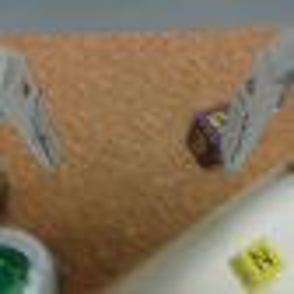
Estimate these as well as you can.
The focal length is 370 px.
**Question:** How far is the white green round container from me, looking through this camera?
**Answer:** Depth: 8.1 inches.

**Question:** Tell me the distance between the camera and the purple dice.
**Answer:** Looks like 11.2 inches.

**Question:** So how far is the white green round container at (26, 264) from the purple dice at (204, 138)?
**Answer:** approx 6.0 inches

